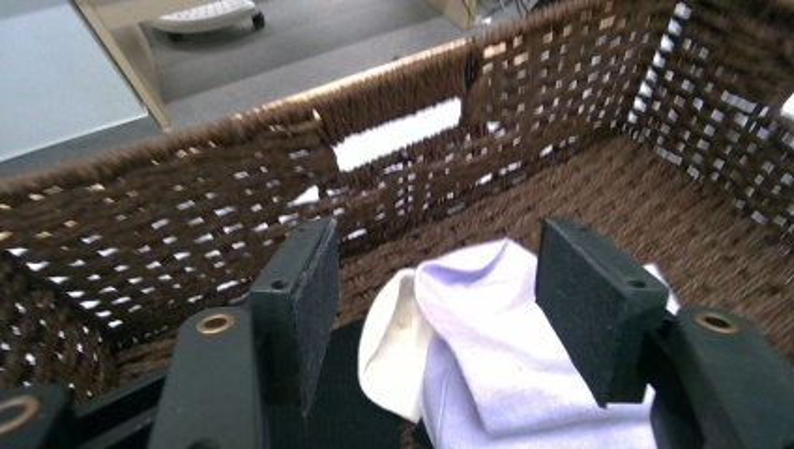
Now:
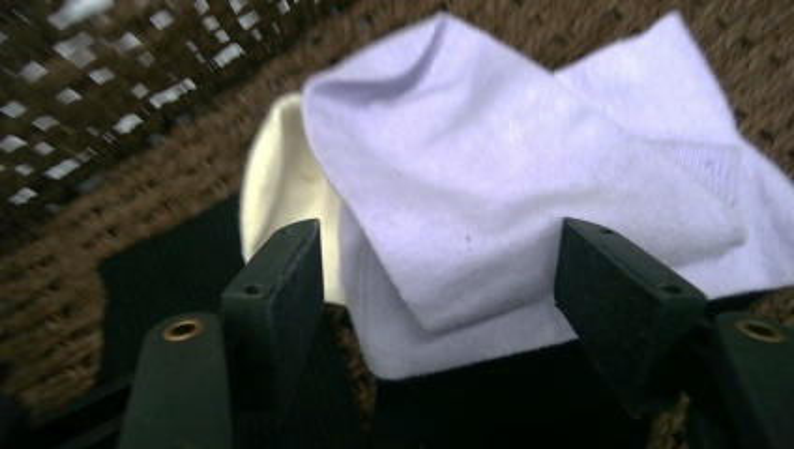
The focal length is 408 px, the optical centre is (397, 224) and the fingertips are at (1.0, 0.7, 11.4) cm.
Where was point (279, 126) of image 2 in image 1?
[398, 286]
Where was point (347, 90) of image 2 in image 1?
[443, 272]
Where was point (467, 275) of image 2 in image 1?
[518, 392]
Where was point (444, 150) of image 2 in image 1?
[503, 320]
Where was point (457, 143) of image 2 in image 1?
[512, 318]
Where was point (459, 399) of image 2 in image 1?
out of view
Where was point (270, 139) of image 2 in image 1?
[391, 292]
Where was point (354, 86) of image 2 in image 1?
[448, 271]
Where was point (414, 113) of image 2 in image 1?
[483, 294]
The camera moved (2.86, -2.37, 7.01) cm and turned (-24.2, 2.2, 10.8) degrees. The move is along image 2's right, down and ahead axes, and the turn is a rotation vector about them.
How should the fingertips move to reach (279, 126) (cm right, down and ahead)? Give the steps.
Match in image 1: (398, 286)
Lens distortion: small
Corrected for the turn = (398, 286) rotated by (24.2, -2.2, -10.8) degrees = (377, 112)
Shift in x = 377 - 279 = 98 px
Pixels from centre = 377 - 397 = -20 px
Depth = (focal length · move right - pixels from centre · move ahead) / shift = (408 · 2.86 - (-20) · 7.01) / 98 = (1166.88 - (-140.2)) / 98 = 1307.08 / 98 = 13.3 cm
Right of the camera = (x - centre x) · depth / focal length = (279 - 397) · 13.3 / 408 = -3.8 cm
Down from the camera = (y - centre y) · depth / focal length = (126 - 224) · 13.3 / 408 = -3.2 cm
From the fingertips = (right, down, depth) - fingertips = (-3.8, -3.2, 13.3) - (1.0, 0.7, 11.4) = (-4.8, -3.9, 1.9) cm
Would closing now pinch that exact spot? no
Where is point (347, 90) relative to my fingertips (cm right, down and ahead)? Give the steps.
Match in image 1: (443, 272)
Lens distortion: small
Corrected for the turn = (443, 272) rotated by (24.2, -2.2, -10.8) degrees = (420, 88)
Shift in x = 420 - 347 = 73 px
Pixels from centre = 420 - 397 = 23 px
Depth = (focal length · move right - pixels from centre · move ahead) / shift = (408 · 2.86 - 23 · 7.01) / 73 = (1166.88 - 161.23) / 73 = 1005.65 / 73 = 13.8 cm
Right of the camera = (x - centre x) · depth / focal length = (347 - 397) · 13.8 / 408 = -1.7 cm
Down from the camera = (y - centre y) · depth / focal length = (90 - 224) · 13.8 / 408 = -4.5 cm
From the fingertips = (right, down, depth) - fingertips = (-1.7, -4.5, 13.8) - (1.0, 0.7, 11.4) = (-2.7, -5.2, 2.4) cm
Would closing now pinch that exact spot? no
